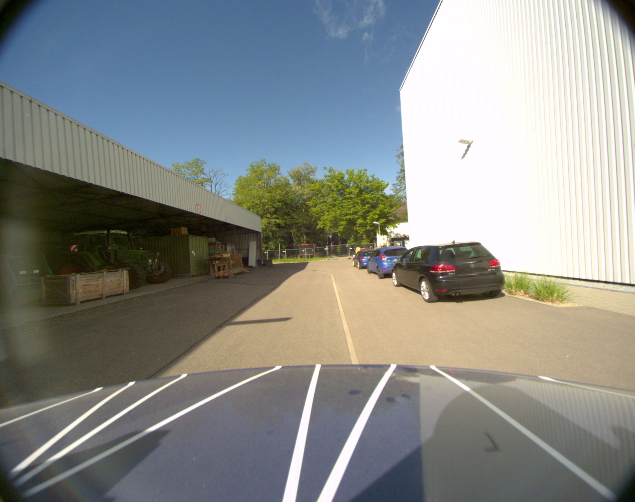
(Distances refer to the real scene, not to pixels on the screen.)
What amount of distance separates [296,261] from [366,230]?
14474mm

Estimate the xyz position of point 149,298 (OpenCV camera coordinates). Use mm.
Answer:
(-6664, 1752, 8773)

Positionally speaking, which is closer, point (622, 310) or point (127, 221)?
point (622, 310)

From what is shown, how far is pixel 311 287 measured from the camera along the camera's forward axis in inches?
396

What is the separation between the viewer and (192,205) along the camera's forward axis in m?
12.4

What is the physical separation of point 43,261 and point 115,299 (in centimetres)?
305

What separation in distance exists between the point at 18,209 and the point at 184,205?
9548 mm

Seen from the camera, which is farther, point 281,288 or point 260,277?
point 260,277

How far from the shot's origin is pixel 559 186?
260 inches

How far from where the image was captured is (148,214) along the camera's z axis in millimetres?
16818

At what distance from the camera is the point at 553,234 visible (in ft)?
22.4

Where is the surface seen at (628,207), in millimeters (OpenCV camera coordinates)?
(7134, -1048, 5142)

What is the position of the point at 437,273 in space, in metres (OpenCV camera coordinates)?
(2.69, 0.46, 5.05)

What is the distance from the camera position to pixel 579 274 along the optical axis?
6199 millimetres

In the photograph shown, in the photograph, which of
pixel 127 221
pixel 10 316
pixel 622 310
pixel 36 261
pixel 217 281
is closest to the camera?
pixel 622 310

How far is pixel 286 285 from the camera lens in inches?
424

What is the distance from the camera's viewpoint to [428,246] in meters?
15.3

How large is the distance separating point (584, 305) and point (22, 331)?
498 inches

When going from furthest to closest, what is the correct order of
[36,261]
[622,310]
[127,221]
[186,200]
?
[127,221]
[186,200]
[36,261]
[622,310]

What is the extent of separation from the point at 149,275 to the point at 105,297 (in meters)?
3.12

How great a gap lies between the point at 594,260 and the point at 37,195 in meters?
21.3

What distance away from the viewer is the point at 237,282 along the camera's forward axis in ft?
40.3

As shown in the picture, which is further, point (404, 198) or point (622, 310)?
point (404, 198)
